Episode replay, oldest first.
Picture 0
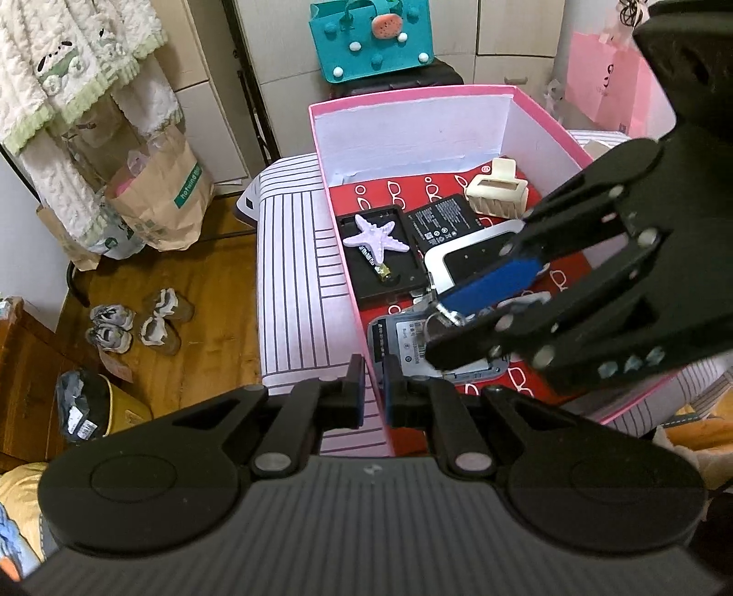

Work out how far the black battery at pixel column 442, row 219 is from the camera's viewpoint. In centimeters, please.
31.0
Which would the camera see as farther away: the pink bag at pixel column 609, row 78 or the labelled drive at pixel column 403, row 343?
pink bag
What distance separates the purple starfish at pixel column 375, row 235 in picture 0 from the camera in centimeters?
28.3
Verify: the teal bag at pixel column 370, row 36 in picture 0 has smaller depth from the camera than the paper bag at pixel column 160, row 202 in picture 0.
Yes
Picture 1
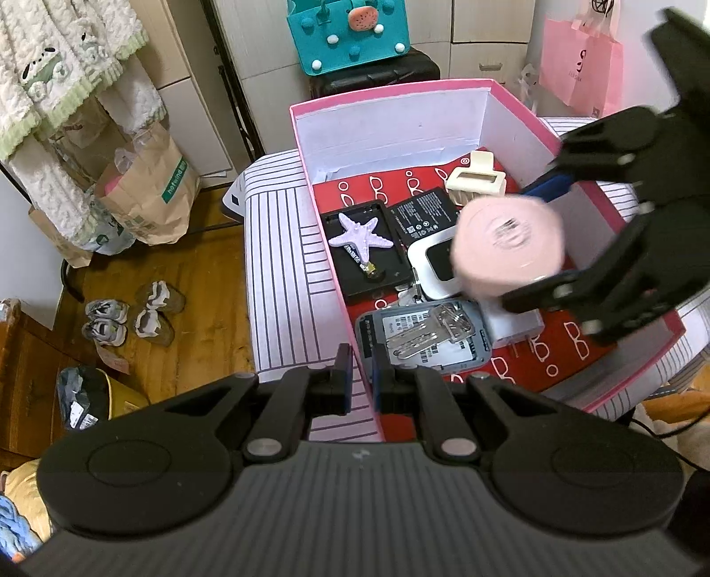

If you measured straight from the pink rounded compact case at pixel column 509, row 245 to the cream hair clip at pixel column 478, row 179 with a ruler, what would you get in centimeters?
12.0
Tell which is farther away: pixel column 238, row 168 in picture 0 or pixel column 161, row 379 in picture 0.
pixel column 238, row 168 in picture 0
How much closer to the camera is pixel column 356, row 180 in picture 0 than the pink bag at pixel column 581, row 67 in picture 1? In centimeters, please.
30.7
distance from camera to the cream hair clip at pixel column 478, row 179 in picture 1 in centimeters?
29.1
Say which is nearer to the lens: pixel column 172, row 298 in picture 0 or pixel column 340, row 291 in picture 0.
pixel column 340, row 291 in picture 0
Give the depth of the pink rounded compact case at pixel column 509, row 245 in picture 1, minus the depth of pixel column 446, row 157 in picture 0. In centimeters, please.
-14.2
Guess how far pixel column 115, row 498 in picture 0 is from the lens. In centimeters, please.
3.9
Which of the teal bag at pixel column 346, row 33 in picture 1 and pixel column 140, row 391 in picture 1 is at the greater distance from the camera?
pixel column 140, row 391 in picture 1
